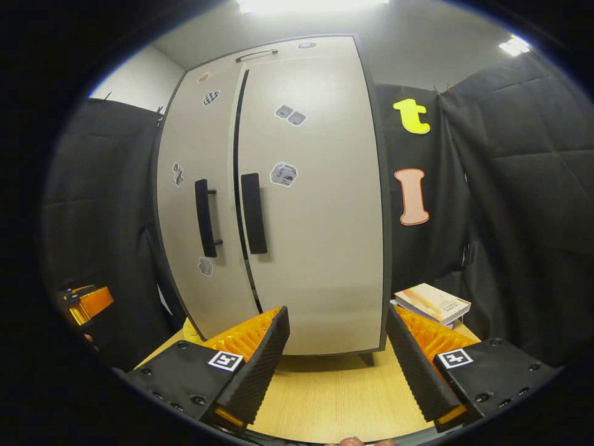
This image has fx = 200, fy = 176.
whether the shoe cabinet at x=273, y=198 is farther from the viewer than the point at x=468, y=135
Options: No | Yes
No
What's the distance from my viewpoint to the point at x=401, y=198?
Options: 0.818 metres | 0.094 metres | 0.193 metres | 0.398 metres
0.818 metres
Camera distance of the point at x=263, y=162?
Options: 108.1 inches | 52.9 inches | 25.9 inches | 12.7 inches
12.7 inches
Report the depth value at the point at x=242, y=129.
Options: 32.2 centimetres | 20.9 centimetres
32.2 centimetres
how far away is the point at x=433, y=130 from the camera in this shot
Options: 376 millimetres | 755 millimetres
755 millimetres
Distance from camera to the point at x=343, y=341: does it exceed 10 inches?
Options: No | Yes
Yes
